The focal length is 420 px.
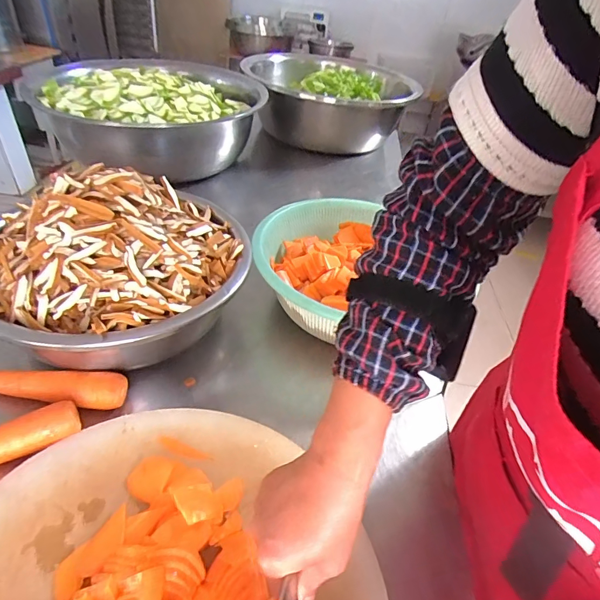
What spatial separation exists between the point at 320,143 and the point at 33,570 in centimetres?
115.5

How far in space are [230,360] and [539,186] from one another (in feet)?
1.510

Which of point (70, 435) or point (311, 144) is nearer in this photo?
point (70, 435)

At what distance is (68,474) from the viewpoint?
1.453ft

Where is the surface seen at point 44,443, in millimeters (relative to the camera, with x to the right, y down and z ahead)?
(-283, 159, 467)

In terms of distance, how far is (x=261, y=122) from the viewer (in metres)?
1.197

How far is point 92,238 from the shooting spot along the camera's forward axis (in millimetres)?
487

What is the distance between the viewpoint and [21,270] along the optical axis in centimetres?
49.5

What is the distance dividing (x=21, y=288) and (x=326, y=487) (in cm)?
41.9

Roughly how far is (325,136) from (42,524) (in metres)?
1.125

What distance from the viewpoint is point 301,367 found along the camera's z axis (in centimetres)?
63.8

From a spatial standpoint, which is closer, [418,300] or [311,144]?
[418,300]

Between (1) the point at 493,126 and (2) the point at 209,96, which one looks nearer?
(1) the point at 493,126

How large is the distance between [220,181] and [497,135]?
915 millimetres

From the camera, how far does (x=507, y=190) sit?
0.271 m

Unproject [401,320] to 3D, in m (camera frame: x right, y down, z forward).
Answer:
(0.074, 0.015, 0.308)

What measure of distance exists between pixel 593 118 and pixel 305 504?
11.52 inches

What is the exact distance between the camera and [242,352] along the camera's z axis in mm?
632

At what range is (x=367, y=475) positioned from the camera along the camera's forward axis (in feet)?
0.983

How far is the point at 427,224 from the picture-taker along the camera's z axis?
0.301 meters

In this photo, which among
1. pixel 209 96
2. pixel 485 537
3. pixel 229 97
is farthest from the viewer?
pixel 229 97

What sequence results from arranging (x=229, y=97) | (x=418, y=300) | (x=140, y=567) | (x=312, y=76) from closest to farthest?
(x=418, y=300) < (x=140, y=567) < (x=229, y=97) < (x=312, y=76)

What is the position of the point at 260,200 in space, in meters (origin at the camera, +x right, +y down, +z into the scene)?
(-0.097, -0.246, 1.050)
